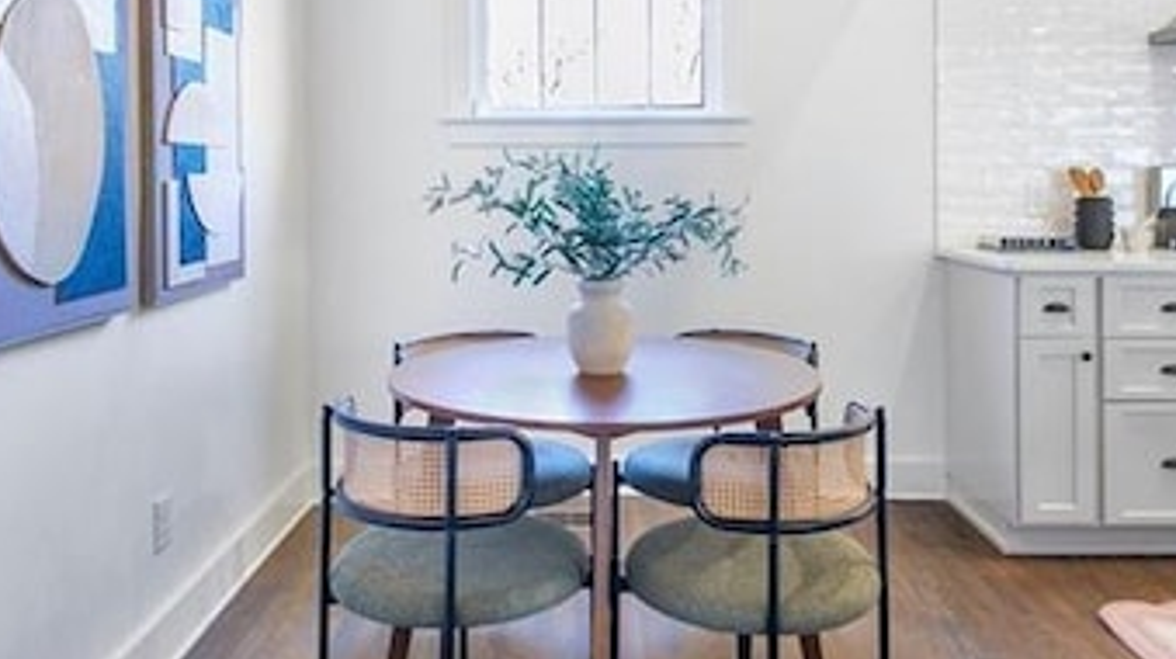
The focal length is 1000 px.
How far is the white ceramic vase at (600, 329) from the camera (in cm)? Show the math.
Endpoints: (600, 280), (600, 378)
True span ≈ 22.7 cm
Span in the image = 378 − 280 = 98 px
Depth = focal length × true span ÷ span in the image = 1000 × 22.7 ÷ 98 = 231.6 cm
